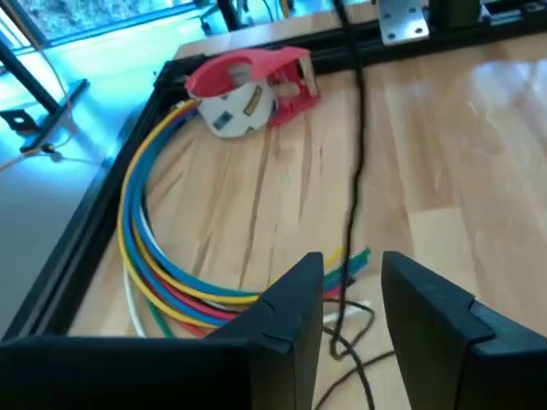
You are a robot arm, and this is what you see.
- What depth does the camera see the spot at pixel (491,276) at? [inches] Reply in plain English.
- The z-distance from the camera to the spot at pixel (491,276) is 9.0 inches.
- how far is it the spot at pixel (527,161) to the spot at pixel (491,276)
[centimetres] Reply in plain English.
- Between the spot at pixel (527,161) and the spot at pixel (491,276), the distance is 11.2 centimetres.
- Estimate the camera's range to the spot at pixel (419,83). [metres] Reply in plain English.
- The spot at pixel (419,83) appears at a camera distance of 0.377 metres.
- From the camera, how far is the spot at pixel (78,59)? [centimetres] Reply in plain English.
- The depth of the spot at pixel (78,59) is 321.1 centimetres.
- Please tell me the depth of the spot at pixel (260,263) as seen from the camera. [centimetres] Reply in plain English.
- The distance from the camera to the spot at pixel (260,263) is 29.3 centimetres.
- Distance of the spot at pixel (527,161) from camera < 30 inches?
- Yes
